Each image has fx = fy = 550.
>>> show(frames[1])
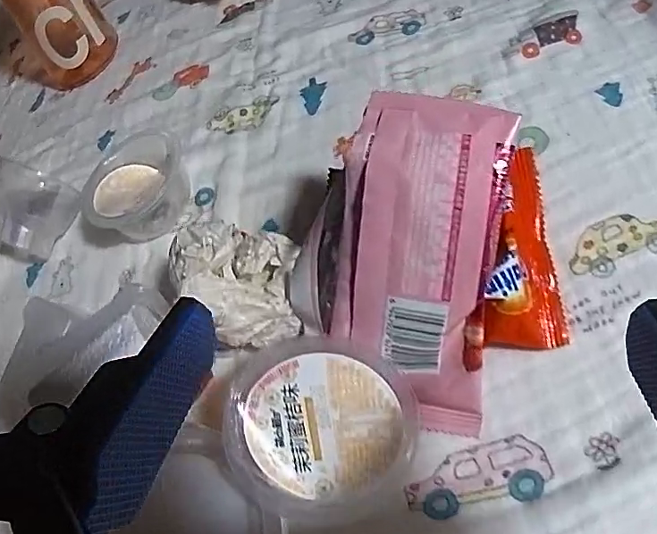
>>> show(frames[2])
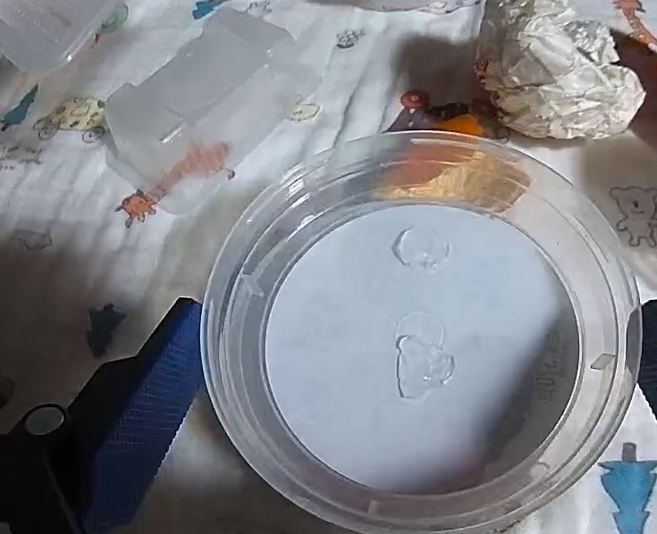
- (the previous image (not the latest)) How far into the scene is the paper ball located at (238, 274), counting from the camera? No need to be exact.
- 23 cm.
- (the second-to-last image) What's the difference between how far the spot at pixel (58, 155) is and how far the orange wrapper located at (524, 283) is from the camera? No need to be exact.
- 19 cm.
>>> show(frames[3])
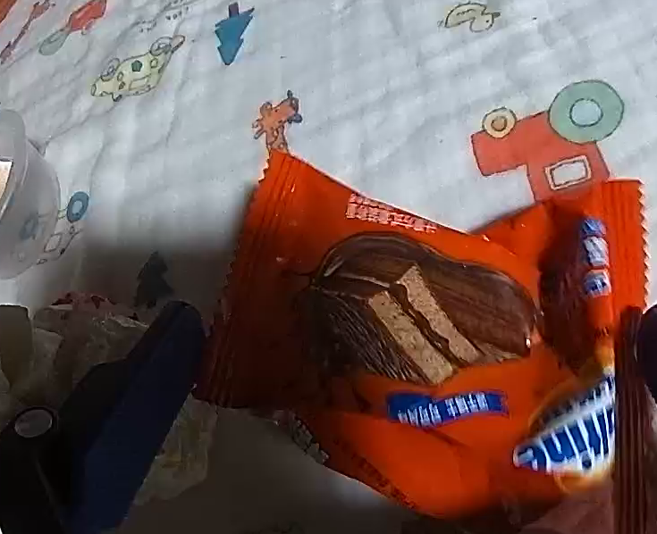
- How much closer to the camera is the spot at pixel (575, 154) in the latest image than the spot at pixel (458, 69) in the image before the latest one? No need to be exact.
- 9 cm.
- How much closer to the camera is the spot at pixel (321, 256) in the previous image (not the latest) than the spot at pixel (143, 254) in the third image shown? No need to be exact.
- 5 cm.
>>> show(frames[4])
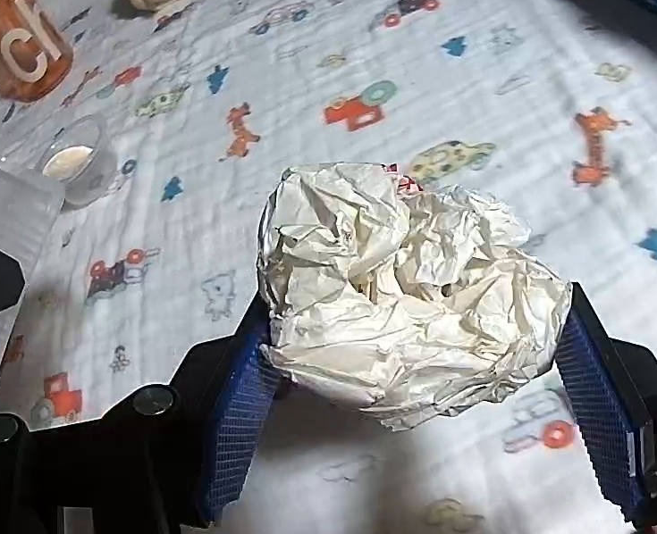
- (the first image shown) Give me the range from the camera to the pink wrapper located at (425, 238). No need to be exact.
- 19 cm.
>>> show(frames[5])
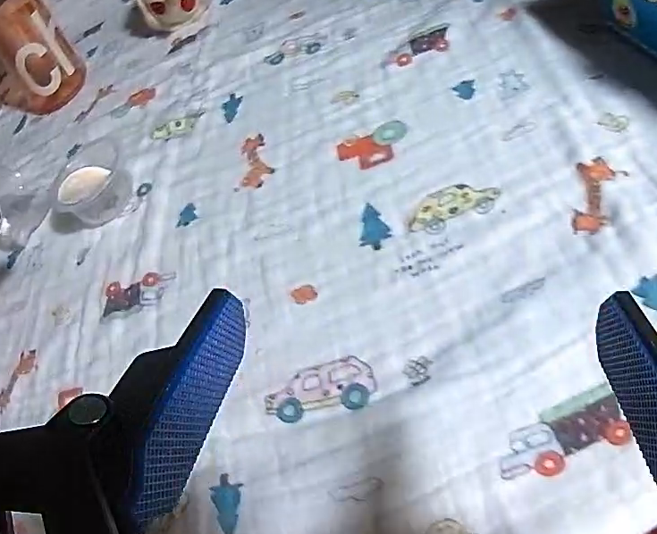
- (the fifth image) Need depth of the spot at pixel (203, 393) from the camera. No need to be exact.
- 10 cm.
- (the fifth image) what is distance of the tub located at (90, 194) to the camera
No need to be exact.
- 36 cm.
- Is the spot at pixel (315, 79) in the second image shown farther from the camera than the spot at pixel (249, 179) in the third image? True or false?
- True.
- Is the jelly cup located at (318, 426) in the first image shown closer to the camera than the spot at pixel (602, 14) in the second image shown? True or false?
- True.
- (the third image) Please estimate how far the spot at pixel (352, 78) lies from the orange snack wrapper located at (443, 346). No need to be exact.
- 10 cm.
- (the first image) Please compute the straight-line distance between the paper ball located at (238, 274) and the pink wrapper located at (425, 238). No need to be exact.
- 8 cm.
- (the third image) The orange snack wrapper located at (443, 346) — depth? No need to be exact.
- 11 cm.
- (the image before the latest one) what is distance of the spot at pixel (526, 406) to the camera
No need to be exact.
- 19 cm.
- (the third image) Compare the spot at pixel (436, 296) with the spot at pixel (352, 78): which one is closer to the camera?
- The spot at pixel (436, 296).
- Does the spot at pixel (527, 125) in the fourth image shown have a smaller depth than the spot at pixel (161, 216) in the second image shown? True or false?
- False.
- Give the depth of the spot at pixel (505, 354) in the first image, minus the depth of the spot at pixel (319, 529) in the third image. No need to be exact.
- 9 cm.
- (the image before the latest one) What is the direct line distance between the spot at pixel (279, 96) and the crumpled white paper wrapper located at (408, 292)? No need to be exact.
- 28 cm.
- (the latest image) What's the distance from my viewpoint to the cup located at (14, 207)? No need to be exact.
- 43 cm.
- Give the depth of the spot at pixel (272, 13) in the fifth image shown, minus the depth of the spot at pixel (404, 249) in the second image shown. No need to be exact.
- 34 cm.
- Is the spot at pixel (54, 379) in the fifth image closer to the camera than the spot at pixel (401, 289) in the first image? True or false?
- False.
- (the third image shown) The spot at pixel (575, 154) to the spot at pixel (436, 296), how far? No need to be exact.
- 6 cm.
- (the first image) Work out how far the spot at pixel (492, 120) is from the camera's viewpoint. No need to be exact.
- 18 cm.
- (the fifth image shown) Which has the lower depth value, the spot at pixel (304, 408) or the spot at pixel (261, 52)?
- The spot at pixel (304, 408).
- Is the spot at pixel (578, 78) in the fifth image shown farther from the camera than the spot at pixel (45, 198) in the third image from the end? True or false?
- True.
